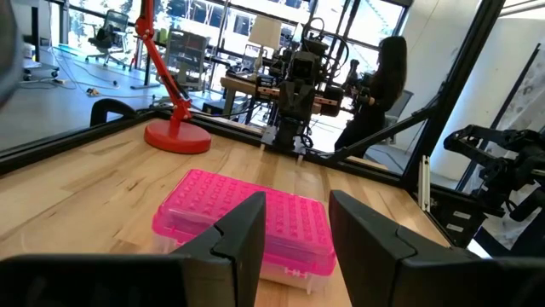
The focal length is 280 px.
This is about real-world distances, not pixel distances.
How far from the spot at pixel (174, 208) is the spot at pixel (197, 16)? -> roughly 4.01 m
Need the farther of the spot at pixel (197, 16) and the spot at pixel (174, 208) from the camera. -> the spot at pixel (197, 16)
What's the distance between the spot at pixel (272, 182) and the spot at pixel (144, 95)? -> roughly 3.69 m
what is distance of the spot at pixel (144, 95) to the camera -> roughly 3.70 m
Find the distance between the spot at pixel (272, 182) and the camera. -> roughly 0.57 m
